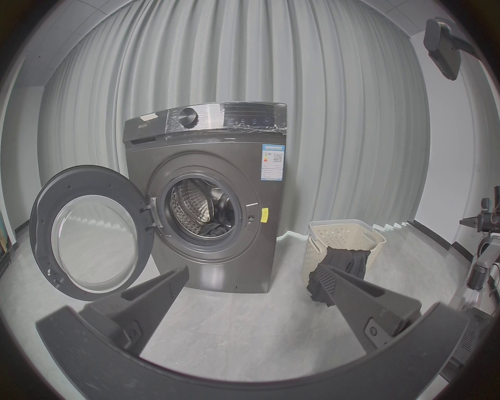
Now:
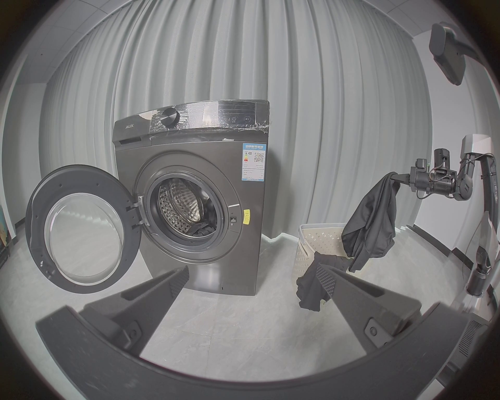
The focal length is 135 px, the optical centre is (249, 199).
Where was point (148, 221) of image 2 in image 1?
[161, 223]
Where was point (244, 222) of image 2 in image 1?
[262, 220]
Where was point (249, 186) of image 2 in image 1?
[267, 186]
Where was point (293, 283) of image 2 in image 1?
[303, 278]
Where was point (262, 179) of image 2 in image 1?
[280, 178]
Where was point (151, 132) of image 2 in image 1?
[168, 132]
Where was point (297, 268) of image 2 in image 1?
[307, 264]
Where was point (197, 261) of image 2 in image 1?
[211, 261]
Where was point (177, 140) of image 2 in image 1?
[195, 140]
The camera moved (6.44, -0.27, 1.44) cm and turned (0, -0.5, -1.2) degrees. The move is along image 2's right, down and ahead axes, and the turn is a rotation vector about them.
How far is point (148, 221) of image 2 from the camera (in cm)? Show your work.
Same point in image 1: (161, 223)
Lens distortion: too large to triangulate
Depth by eye ≈ 48.5 cm
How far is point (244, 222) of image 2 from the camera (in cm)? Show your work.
Same point in image 1: (262, 220)
Lens distortion: small
Without the rotation = (262, 220) rotated by (0, 0.5, 1.2) degrees = (263, 220)
Parallax in x = 263 - 244 = 19 px
Pixels from centre = 263 - 249 = 14 px
Depth = (focal length * move right - pixels from centre * move ahead) / parallax = (135 * 6.44 - 14 * 1.44) / 19 = (869.4 - 20.16) / 19 = 849.24 / 19 = 44.7 cm
